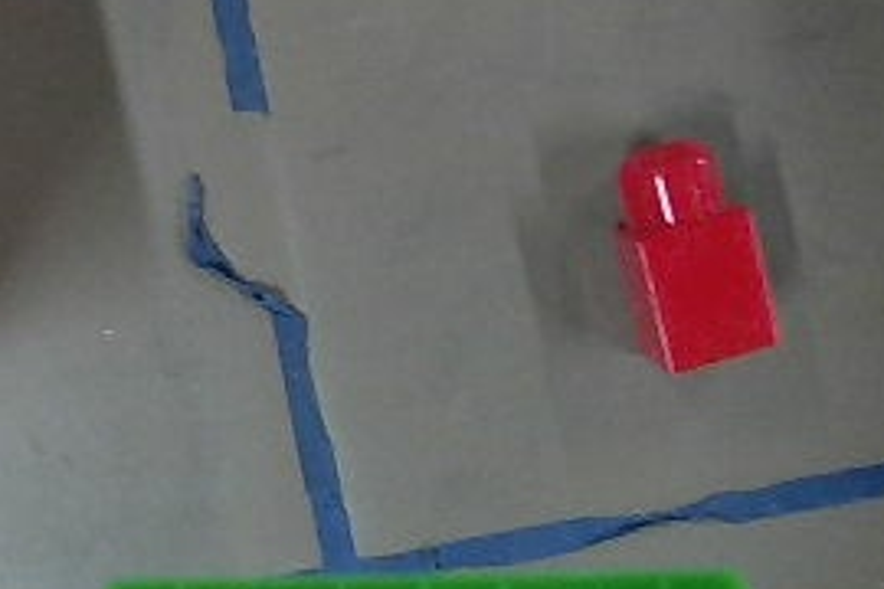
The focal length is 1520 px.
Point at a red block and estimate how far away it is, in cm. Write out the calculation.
Location: (685, 243)
Endpoints: (665, 145), (717, 361)
Span in pixels = sqrt((717 - 665)^2 + (361 - 145)^2) = 222 px
Physical span: about 5.8 cm
Distance from the camera = focal length * physical span / span in pixels = 1520 * 5.8 / 222 = 39.7 cm
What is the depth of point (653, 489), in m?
0.434
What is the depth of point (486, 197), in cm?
42.1
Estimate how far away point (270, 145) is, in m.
0.417
